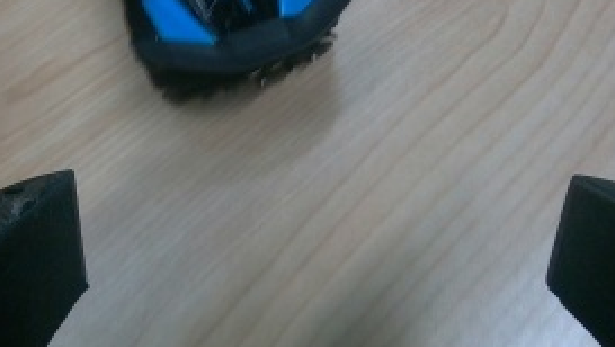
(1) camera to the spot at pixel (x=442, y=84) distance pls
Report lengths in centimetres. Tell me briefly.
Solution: Estimated at 16.7 cm.
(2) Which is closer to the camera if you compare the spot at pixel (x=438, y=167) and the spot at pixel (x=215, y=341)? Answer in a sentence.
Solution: The spot at pixel (x=215, y=341) is in front.
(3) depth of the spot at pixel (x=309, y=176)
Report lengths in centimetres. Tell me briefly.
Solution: About 15.3 cm.
